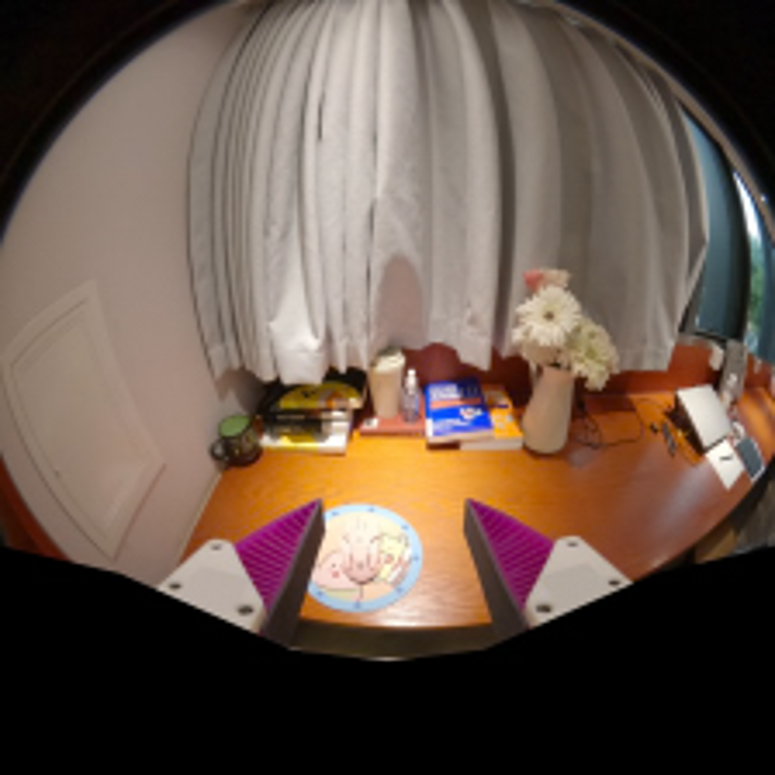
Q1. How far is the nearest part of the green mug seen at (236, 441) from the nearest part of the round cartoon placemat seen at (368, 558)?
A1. 23.5 cm

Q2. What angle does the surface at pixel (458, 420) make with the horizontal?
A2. 6 deg

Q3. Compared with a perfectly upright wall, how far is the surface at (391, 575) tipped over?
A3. 88 deg

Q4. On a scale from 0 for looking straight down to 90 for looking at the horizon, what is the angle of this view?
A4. 57 deg

